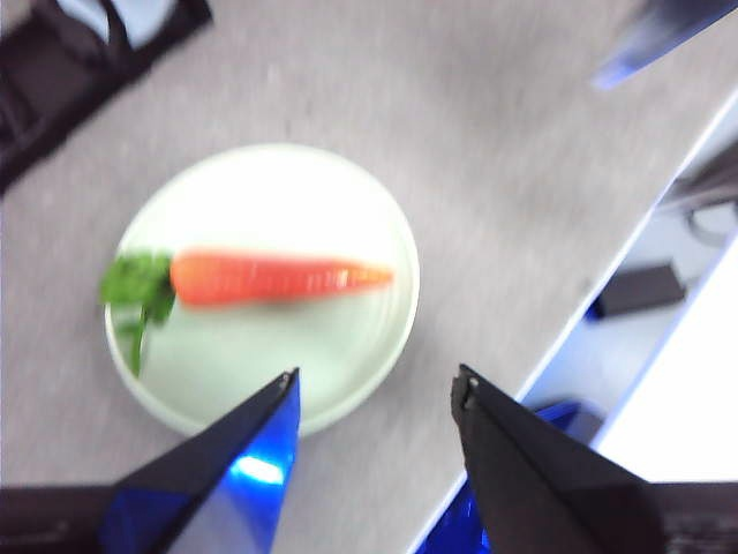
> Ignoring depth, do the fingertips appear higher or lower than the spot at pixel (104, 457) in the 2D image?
higher
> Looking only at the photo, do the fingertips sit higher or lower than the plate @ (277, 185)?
lower
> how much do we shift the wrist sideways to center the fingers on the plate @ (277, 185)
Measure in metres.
0.07 m to the left
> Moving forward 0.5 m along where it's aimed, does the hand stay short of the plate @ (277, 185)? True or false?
false
